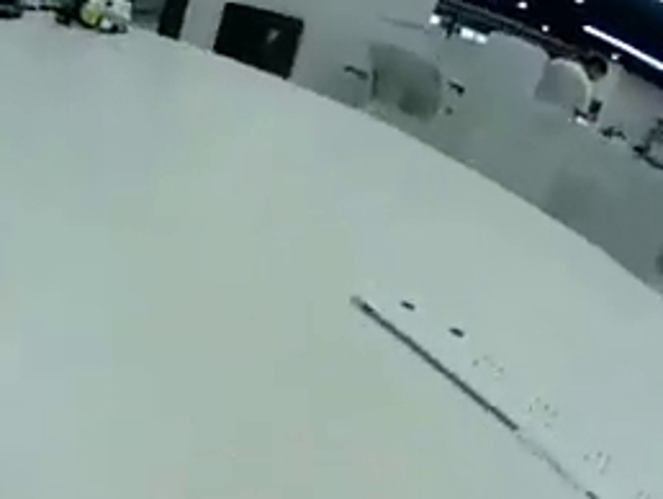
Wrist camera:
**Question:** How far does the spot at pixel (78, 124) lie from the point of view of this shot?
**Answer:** That's 0.481 meters.

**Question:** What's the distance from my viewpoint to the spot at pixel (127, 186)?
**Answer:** Roughly 0.380 meters from the viewpoint.

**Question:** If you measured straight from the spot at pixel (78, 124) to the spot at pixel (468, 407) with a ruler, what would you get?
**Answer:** They're about 0.433 meters apart.

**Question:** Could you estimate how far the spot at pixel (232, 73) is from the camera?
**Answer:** Depth: 1.035 meters.

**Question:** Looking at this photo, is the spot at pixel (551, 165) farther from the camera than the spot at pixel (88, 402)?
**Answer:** yep

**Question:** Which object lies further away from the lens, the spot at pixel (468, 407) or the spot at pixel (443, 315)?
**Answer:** The spot at pixel (443, 315) is farther.

